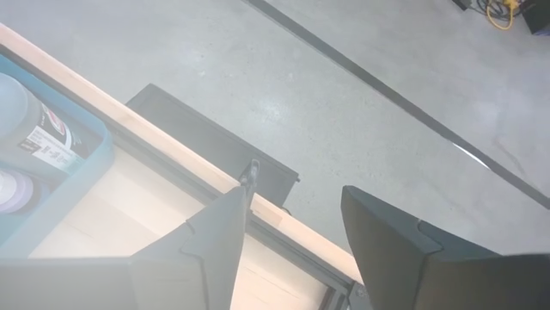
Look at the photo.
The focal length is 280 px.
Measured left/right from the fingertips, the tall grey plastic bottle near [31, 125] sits 170 mm to the left.
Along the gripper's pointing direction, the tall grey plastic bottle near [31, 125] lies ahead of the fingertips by 81 mm.
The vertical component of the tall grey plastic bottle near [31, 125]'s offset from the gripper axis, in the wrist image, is 8 mm up.
